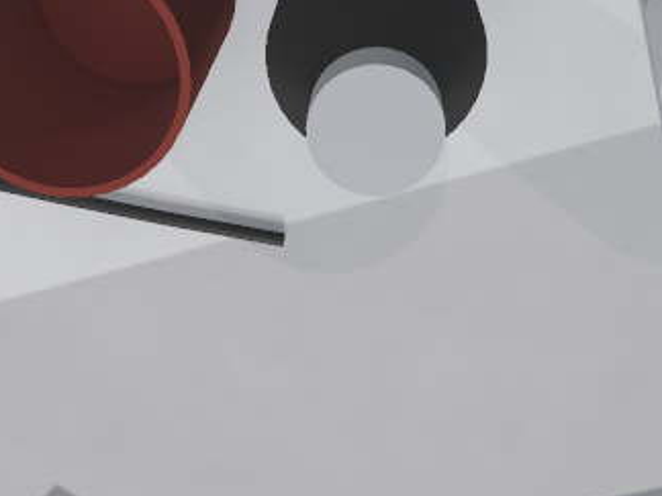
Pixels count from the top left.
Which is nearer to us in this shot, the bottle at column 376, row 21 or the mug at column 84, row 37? The bottle.
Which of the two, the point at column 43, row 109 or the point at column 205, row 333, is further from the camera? The point at column 205, row 333.
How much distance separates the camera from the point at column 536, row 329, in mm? 459 mm.
